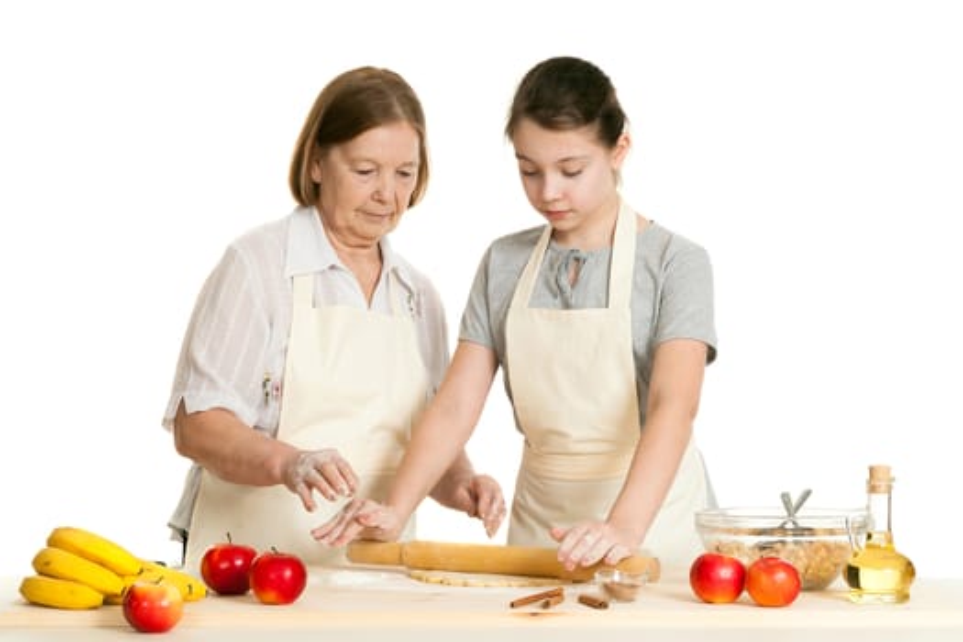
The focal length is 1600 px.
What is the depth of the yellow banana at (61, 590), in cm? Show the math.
Edge pixels: (19, 587), (104, 603)
Real size ≈ 12.5 cm
Size in pixels = √((104 − 19)² + (603 − 587)²) = 86 px
Distance from the camera = focal length × real size ÷ size in pixels = 1600 × 12.5 ÷ 86 = 232.6 cm
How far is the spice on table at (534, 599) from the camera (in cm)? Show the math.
Edge pixels: (509, 608), (564, 591)
Real size ≈ 8.5 cm
Size in pixels = √((564 − 509)² + (608 − 591)²) = 58 px
Distance from the camera = focal length × real size ÷ size in pixels = 1600 × 8.5 ÷ 58 = 234.5 cm
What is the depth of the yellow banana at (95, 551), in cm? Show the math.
Edge pixels: (51, 531), (142, 568)
Real size ≈ 14.5 cm
Size in pixels = √((142 − 51)² + (568 − 531)²) = 98 px
Distance from the camera = focal length × real size ÷ size in pixels = 1600 × 14.5 ÷ 98 = 236.7 cm
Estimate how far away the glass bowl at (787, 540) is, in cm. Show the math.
Edge pixels: (697, 530), (863, 536)
Real size ≈ 26.1 cm
Size in pixels = √((863 − 697)² + (536 − 530)²) = 166 px
Distance from the camera = focal length × real size ÷ size in pixels = 1600 × 26.1 ÷ 166 = 251.6 cm
